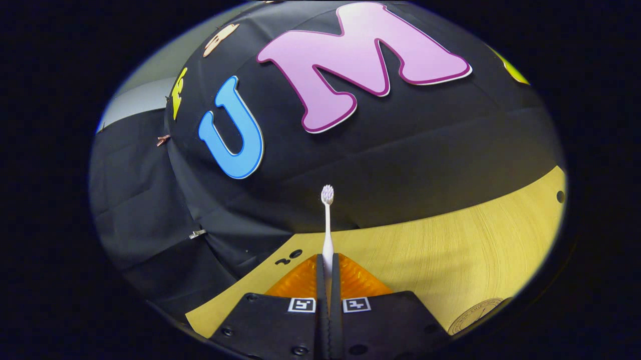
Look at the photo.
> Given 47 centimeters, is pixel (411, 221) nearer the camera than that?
yes
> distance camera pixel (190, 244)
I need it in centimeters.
61.8 centimeters
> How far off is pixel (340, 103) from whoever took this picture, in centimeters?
25.2 centimeters
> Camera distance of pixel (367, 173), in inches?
12.8 inches
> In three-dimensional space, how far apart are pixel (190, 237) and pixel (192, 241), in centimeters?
4.7 centimeters
